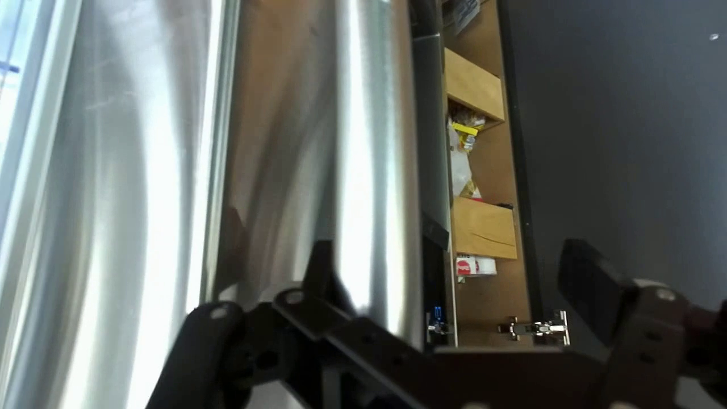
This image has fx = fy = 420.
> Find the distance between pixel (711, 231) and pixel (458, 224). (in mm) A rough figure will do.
378 mm.
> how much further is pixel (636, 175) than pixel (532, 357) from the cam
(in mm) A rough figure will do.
626 mm.
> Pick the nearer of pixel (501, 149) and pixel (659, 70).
Pixel (659, 70).
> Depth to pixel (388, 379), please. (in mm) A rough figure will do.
78 mm.
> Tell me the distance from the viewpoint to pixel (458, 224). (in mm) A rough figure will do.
748 mm.
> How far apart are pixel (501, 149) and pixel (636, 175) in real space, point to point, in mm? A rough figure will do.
265 mm.
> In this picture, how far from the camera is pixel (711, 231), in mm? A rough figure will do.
634 mm.
